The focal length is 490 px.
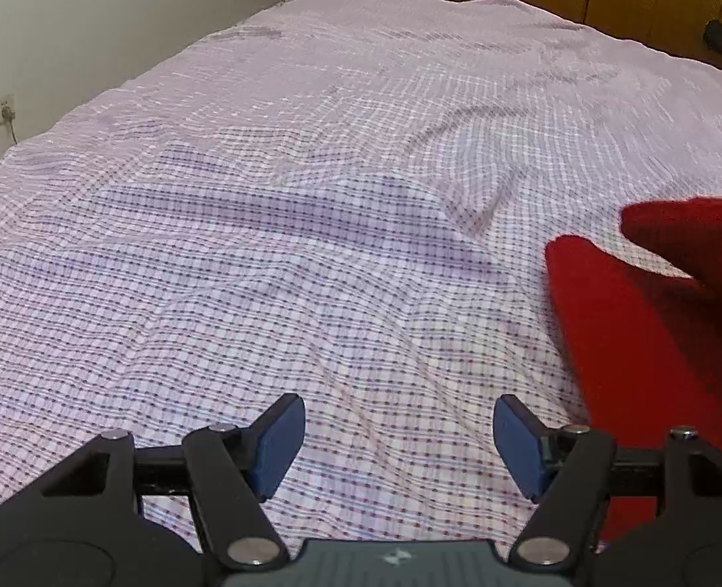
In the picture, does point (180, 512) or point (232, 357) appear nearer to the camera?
point (180, 512)

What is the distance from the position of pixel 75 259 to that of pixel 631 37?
9.581ft

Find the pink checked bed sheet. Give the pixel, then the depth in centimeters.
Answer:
[270, 207], 37.7 centimeters

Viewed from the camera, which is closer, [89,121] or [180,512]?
[180,512]

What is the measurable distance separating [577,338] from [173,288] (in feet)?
0.88

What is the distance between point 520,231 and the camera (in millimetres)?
398

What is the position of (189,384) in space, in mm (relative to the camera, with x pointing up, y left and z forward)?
(-52, 99, 271)

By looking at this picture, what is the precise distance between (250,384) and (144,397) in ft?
0.21

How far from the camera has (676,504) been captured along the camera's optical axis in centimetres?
6.2

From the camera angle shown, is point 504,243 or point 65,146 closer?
point 504,243

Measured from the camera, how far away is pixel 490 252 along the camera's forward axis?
0.34 m

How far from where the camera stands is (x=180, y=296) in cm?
32.4

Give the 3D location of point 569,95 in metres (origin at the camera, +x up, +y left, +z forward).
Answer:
(0.315, -0.326, 0.691)

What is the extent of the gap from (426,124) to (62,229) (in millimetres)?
401

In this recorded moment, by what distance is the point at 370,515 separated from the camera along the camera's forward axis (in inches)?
8.76

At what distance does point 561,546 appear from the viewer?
0.06 m

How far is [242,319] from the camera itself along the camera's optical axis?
0.31 m

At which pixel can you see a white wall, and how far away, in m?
(40, 10), 1.345 m

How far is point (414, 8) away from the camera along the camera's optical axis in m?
1.15
